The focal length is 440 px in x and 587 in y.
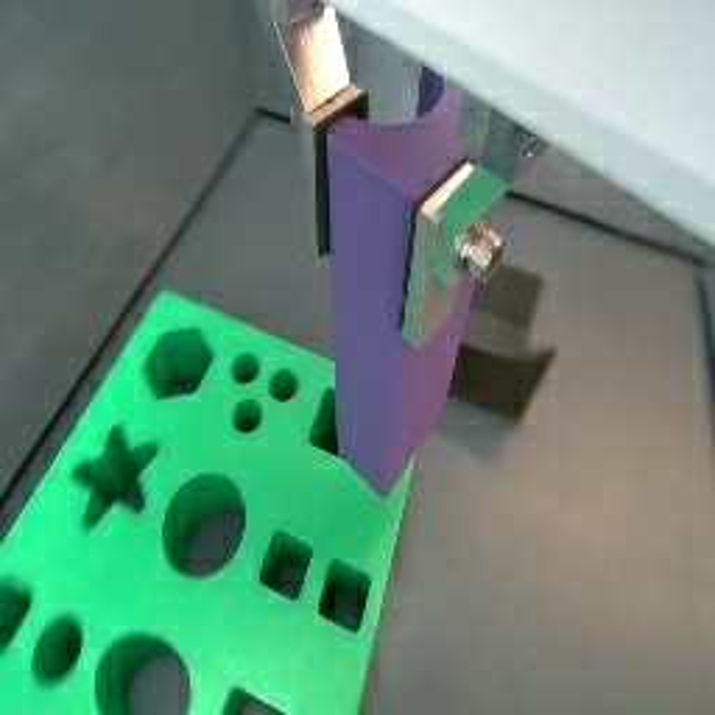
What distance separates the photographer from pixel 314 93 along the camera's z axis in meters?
0.126

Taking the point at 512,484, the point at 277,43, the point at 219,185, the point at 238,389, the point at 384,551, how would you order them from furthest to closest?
1. the point at 219,185
2. the point at 512,484
3. the point at 238,389
4. the point at 384,551
5. the point at 277,43

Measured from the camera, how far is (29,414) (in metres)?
0.342

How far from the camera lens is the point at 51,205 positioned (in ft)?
1.154

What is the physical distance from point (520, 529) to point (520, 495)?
0.070 feet

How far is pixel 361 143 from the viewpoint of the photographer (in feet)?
0.414

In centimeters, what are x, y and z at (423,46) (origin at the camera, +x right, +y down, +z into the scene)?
(1.3, -4.2, 7.7)

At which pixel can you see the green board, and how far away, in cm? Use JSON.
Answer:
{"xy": [155, 518], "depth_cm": 28.0}

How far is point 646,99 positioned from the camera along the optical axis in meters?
0.061

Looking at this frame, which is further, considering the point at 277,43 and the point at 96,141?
the point at 96,141

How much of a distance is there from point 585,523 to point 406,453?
0.201 m

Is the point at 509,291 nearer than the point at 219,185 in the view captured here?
Yes

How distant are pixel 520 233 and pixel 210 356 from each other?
1.145 ft

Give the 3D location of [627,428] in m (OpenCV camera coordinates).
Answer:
(0.244, 0.045, 0.381)

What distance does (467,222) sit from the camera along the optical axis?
0.346 ft

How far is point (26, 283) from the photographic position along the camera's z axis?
343 mm

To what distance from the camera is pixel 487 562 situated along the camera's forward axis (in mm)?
325

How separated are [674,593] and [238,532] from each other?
32.4 cm
